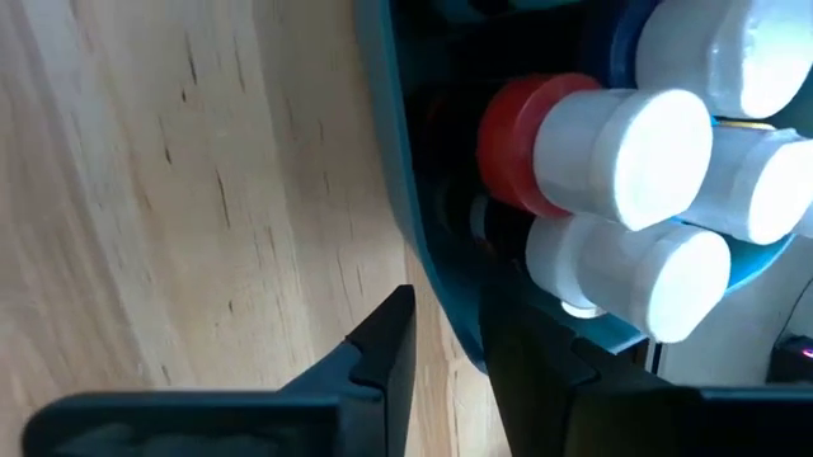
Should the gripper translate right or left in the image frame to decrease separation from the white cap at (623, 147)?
right
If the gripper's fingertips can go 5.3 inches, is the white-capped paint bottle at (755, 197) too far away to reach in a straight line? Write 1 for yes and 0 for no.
0
